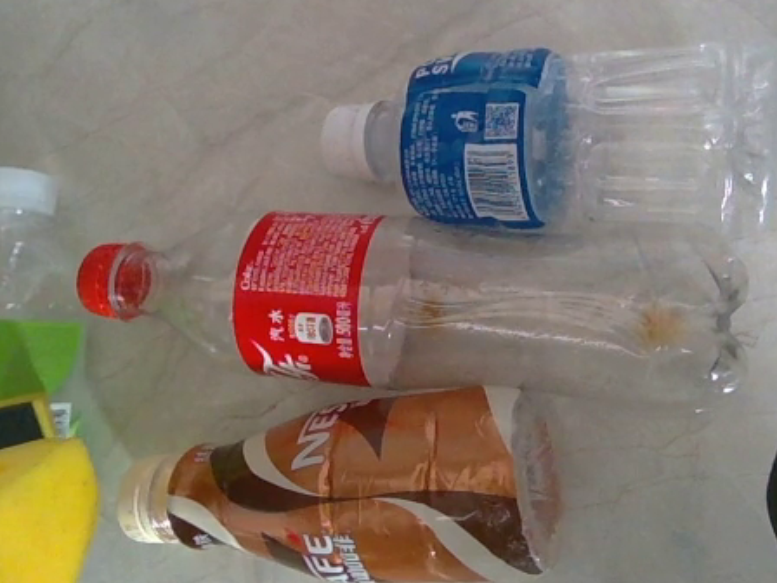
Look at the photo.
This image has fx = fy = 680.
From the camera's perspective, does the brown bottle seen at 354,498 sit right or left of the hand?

left

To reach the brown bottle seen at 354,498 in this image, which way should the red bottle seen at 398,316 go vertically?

down

